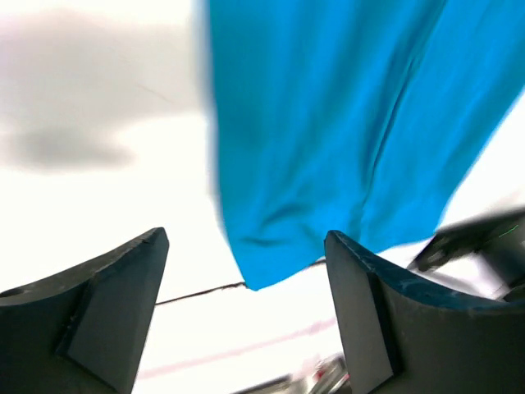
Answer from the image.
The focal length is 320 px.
how much further does the gripper need to advance to be level with the cloth at (359,107)
Use a full sentence. -> The approach-axis offset between the TCP and the cloth at (359,107) is 77 mm.
Is the gripper's aim off the cloth at (359,107) by no more than 40 mm? Reply YES or NO. -> NO
